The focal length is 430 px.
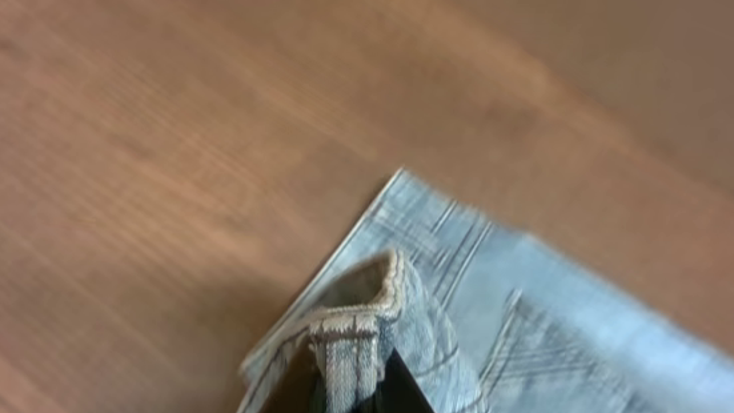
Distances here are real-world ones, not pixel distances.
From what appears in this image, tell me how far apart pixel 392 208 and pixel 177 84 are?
161 millimetres

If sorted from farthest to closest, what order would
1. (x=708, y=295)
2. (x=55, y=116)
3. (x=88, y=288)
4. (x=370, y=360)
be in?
(x=708, y=295) → (x=55, y=116) → (x=88, y=288) → (x=370, y=360)

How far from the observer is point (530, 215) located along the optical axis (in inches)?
11.58

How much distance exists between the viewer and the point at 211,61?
28.9 cm

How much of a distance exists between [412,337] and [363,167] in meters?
0.11

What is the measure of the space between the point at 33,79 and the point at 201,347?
197mm

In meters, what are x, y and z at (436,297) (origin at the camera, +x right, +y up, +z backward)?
(0.040, -0.053, -0.252)

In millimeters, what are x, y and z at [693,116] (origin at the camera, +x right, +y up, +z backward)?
(228, 63, -306)

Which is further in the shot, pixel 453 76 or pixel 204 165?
pixel 453 76

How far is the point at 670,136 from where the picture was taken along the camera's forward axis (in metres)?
0.33

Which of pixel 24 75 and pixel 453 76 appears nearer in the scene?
pixel 24 75

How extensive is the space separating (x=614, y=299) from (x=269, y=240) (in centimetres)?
22.1

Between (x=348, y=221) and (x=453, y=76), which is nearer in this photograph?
(x=348, y=221)

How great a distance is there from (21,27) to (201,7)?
11.4cm

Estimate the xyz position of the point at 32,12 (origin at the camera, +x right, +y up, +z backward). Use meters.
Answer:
(-0.221, 0.128, -0.276)

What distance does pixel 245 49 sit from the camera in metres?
0.30

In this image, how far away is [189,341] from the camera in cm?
22.1

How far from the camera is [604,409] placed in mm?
249

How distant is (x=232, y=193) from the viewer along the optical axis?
25.6 centimetres

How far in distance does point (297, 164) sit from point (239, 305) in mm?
94

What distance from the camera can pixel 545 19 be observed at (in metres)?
0.32

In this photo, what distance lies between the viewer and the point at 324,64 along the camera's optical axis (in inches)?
12.11

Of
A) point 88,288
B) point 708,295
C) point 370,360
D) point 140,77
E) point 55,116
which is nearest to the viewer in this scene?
point 370,360
